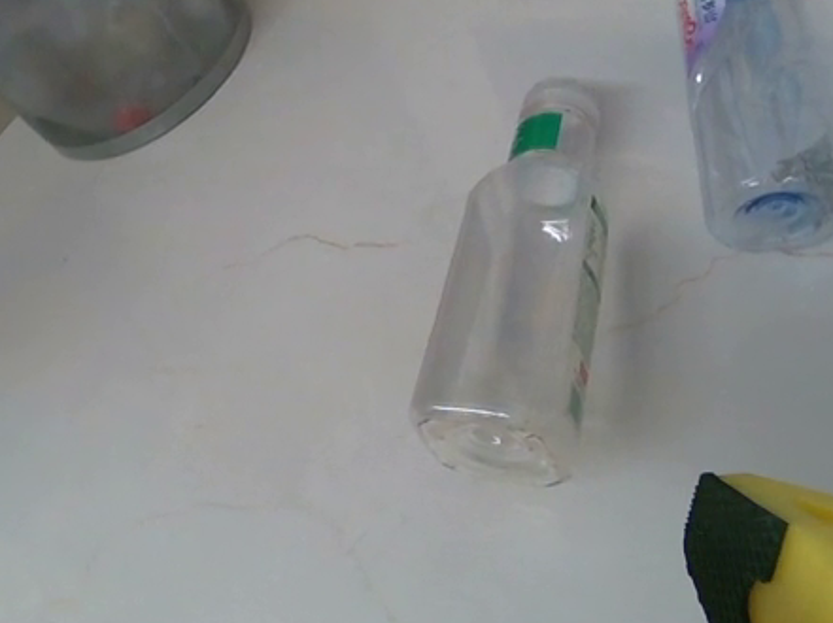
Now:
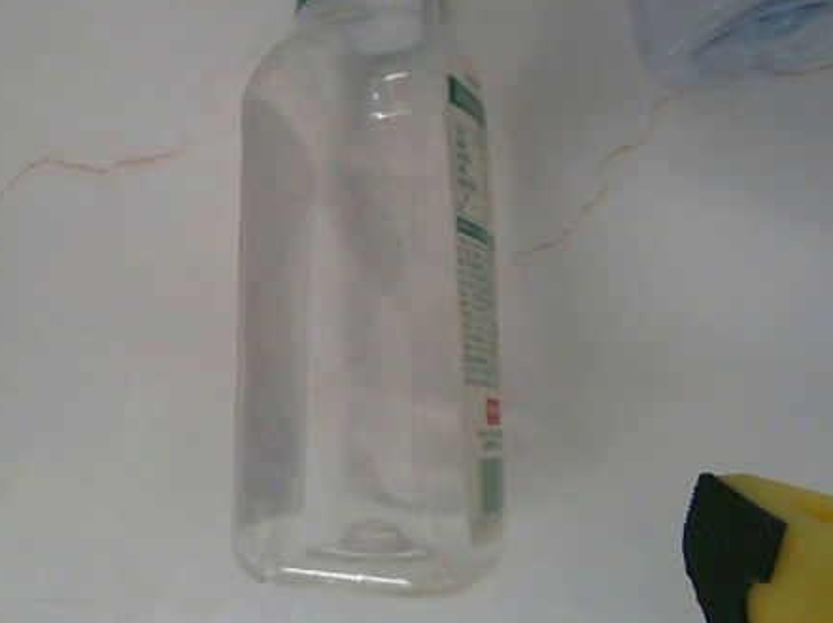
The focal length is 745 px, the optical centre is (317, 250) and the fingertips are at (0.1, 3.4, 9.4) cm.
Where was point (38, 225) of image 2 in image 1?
[290, 271]
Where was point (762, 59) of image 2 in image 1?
[776, 236]
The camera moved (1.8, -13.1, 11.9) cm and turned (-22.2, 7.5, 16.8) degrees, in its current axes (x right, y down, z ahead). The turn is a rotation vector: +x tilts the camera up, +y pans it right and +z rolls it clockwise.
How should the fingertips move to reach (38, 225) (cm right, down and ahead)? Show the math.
In image 1: (290, 271)
Lens distortion: small
Corrected for the turn = (290, 271) rotated by (22.2, -7.5, -16.8) degrees = (150, -4)
Disparity in y = -4 - 225 = -229 px
Pixels from centre = -4 - 250 = -254 px
Depth = (focal length × move down - pixels from centre × move ahead) / disparity = (745 × (-13.1) - (-254) × 11.9) / (-229) = (-9759.5 - (-3022.6)) / (-229) = -6736.9 / (-229) = 29.4 cm
Right of the camera = (x - centre x) × depth / focal length = (38 - 317) × 29.4 / 745 = -11.0 cm
Down from the camera = (y - centre y) × depth / focal length = (225 - 250) × 29.4 / 745 = -1.0 cm
Offset = (right, down, depth) - fingertips = (-11.0, -1.0, 29.4) - (0.1, 3.4, 9.4) = (-11.1, -4.4, 20.0) cm
Is that point where the fingertips would close? no
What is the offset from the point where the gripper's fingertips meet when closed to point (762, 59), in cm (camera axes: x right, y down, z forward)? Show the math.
In image 1: (776, 236)
Lens distortion: small
Corrected for the turn = (776, 236) rotated by (22.2, -7.5, -16.8) degrees = (629, -186)
Disparity in y = -186 - 59 = -245 px
Pixels from centre = -186 - 250 = -436 px
Depth = (focal length × move down - pixels from centre × move ahead) / disparity = (745 × (-13.1) - (-436) × 11.9) / (-245) = (-9759.5 - (-5188.4)) / (-245) = -4571.1 / (-245) = 18.7 cm
Right of the camera ≈ 11.3 cm
Down from the camera ≈ -4.9 cm
Offset = (right, down, depth) - fingertips = (11.3, -4.9, 18.7) - (0.1, 3.4, 9.4) = (11.2, -8.3, 9.3) cm
Is that point where the fingertips would close? no
